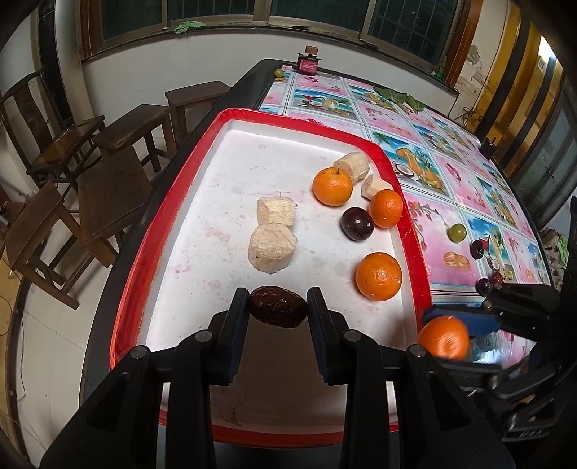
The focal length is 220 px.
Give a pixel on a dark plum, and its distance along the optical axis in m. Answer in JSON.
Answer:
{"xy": [356, 224], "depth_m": 0.174}

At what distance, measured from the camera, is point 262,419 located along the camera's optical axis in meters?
0.103

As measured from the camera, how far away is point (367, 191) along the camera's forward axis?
215 mm

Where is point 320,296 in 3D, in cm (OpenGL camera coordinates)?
(2.2, -3.0, -10.8)

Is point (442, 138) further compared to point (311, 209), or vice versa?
point (442, 138)

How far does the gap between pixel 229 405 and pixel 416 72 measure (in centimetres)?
169.8

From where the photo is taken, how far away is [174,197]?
0.156m

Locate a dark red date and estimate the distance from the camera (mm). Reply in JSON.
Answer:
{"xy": [278, 306], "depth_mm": 109}

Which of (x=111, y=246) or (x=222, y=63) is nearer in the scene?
(x=111, y=246)

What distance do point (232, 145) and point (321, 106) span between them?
0.778ft

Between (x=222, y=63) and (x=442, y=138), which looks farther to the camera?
(x=222, y=63)

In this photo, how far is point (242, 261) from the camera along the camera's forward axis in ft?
0.530

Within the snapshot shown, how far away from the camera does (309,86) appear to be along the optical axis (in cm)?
43.4

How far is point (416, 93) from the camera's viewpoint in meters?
1.043

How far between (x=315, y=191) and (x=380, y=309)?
11.7 centimetres

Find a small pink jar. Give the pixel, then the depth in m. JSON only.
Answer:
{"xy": [307, 64], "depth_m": 0.473}

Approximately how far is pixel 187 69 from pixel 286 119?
1.356 m

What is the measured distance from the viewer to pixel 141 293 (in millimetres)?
118

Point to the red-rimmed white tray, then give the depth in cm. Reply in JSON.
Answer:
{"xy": [408, 231], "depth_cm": 18.3}

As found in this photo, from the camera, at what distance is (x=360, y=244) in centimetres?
18.8

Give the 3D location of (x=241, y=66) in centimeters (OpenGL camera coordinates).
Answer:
(-21.7, 103.6, -105.7)
